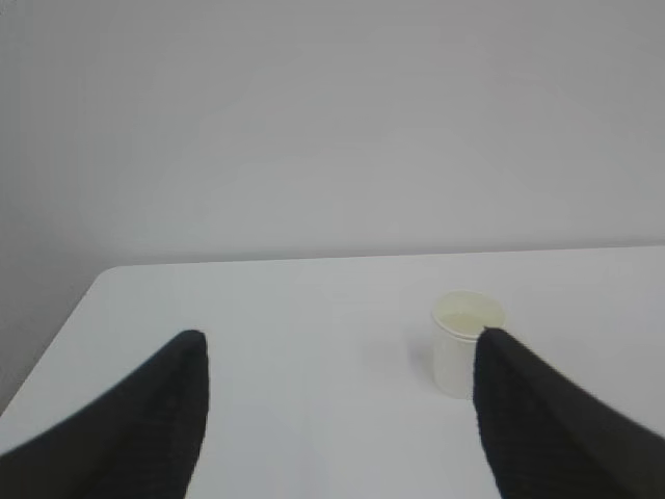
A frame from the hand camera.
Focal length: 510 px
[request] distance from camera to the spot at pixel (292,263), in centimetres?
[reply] 72.6 centimetres
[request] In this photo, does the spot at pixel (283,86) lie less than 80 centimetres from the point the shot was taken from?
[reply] yes
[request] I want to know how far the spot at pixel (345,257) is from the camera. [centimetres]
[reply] 75.9 centimetres
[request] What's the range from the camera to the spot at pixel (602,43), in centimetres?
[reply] 60.1 centimetres
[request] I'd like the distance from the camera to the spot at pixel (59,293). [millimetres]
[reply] 774 millimetres
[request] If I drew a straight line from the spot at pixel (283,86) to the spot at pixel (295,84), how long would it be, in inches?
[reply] 0.6 inches
